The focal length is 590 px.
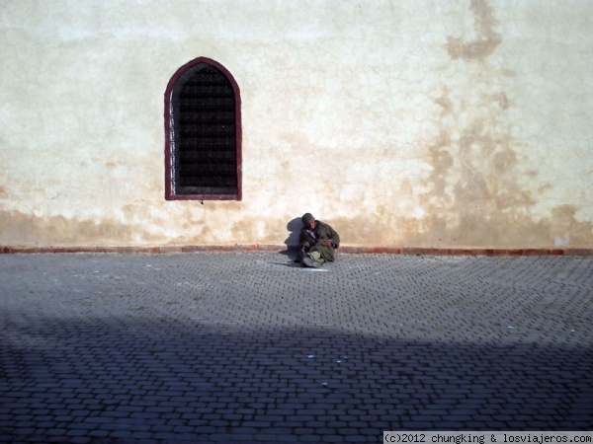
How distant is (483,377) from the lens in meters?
4.99

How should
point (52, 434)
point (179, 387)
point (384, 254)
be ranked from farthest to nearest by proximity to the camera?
point (384, 254) → point (179, 387) → point (52, 434)

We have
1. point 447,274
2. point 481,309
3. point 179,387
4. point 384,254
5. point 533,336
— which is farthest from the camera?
point 384,254

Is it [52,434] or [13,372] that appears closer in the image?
[52,434]

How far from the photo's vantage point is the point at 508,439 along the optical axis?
3.89 meters

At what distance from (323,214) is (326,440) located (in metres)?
7.51

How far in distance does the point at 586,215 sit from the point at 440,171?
2.82 meters

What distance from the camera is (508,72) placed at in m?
10.9

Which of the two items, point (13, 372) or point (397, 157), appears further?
point (397, 157)

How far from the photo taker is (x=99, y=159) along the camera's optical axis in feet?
37.5

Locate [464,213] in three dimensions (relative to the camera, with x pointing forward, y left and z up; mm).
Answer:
(11109, -3152, 158)

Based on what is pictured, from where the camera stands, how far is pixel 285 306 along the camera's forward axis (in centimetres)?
744

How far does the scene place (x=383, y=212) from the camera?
11.2m

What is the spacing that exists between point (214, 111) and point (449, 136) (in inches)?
177

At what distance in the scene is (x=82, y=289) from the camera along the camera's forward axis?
27.8 feet

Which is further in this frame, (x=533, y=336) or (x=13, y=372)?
(x=533, y=336)

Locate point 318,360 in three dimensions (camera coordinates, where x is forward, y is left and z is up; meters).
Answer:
(5.43, -0.20, -1.28)

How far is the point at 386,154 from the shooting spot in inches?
437

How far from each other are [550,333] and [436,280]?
2827 mm

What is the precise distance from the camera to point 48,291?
8.37 metres

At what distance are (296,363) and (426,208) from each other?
647 centimetres

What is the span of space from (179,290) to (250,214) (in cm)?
329

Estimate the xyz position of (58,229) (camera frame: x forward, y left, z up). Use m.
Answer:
(11.55, 4.65, -0.15)
